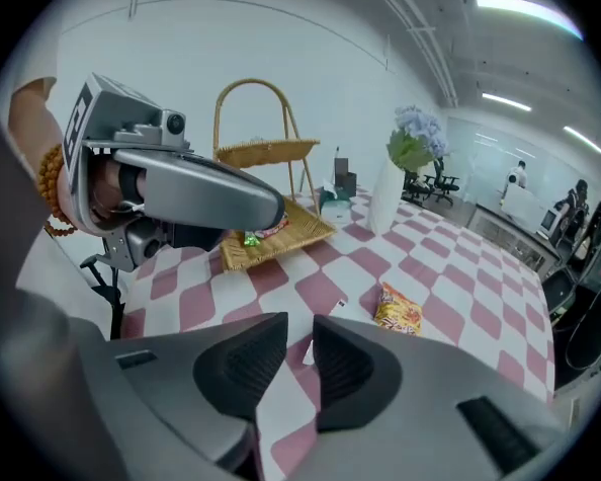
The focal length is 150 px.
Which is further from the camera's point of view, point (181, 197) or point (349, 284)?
point (349, 284)

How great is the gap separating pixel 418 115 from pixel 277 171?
1082 mm

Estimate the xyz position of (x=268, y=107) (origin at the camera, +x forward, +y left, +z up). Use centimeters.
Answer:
(86.1, 23.1, 94.0)

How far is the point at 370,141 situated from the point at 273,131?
4.195 feet

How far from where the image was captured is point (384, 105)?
4.541ft

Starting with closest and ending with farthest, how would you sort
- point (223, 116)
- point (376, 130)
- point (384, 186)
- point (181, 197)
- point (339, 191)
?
point (181, 197) → point (384, 186) → point (339, 191) → point (223, 116) → point (376, 130)

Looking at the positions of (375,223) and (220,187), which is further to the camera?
(375,223)

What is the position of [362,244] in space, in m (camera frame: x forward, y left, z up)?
(0.360, -0.153, -0.011)

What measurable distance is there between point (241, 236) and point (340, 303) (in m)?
0.255

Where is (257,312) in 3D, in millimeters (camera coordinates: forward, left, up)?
(223, 67, -113)

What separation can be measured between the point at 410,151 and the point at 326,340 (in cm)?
35.4

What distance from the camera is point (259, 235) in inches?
13.22

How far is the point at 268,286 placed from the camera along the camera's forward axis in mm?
266

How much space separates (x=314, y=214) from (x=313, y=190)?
0.201 feet

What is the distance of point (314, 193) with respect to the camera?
1.088 ft

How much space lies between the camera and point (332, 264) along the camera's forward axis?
0.307 metres

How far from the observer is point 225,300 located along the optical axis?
23.8 centimetres

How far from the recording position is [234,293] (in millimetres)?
251

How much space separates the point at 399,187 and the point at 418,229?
0.630 feet

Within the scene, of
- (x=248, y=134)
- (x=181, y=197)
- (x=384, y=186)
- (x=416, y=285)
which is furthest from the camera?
(x=248, y=134)

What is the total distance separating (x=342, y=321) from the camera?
9.2 cm

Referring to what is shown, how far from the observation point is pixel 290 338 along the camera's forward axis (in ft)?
0.623

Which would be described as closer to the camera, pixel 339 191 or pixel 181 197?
pixel 181 197
